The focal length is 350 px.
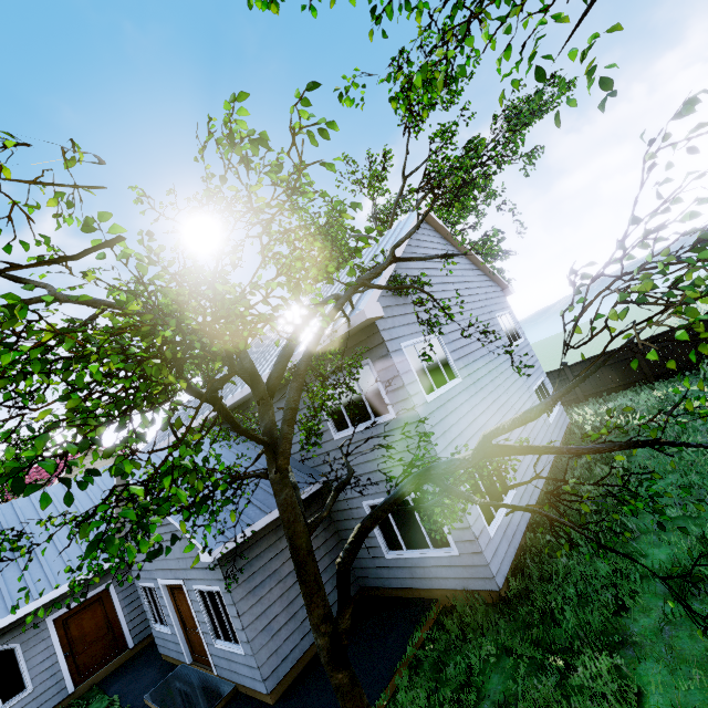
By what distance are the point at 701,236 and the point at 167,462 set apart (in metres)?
3.24

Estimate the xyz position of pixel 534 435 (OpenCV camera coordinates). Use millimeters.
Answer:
(5688, 2557, 11133)

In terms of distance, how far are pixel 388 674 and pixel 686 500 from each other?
265 inches

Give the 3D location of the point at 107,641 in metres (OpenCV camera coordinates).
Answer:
(-7.94, 9.26, 11.42)

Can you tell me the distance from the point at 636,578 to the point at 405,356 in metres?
5.40

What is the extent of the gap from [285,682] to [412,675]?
267cm

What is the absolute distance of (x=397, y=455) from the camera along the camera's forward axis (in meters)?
7.63

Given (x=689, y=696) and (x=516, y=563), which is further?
(x=516, y=563)

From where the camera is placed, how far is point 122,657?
11.5m

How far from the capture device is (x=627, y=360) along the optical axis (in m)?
15.4

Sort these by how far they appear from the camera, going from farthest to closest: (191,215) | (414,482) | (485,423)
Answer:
(485,423) → (414,482) → (191,215)

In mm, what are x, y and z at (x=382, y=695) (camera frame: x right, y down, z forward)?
(463, 5596, 5805)

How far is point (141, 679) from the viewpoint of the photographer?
9.90 meters

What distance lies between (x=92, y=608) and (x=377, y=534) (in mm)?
10343

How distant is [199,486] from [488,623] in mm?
6554

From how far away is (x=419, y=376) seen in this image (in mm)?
7848

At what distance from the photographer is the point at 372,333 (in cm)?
745

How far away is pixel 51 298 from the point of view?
1.53 meters

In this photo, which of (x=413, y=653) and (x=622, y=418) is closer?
(x=413, y=653)

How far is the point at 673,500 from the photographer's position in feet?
24.2

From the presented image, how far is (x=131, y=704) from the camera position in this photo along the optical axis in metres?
8.94

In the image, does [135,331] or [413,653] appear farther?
[413,653]

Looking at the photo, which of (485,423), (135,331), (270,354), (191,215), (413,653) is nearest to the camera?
(191,215)
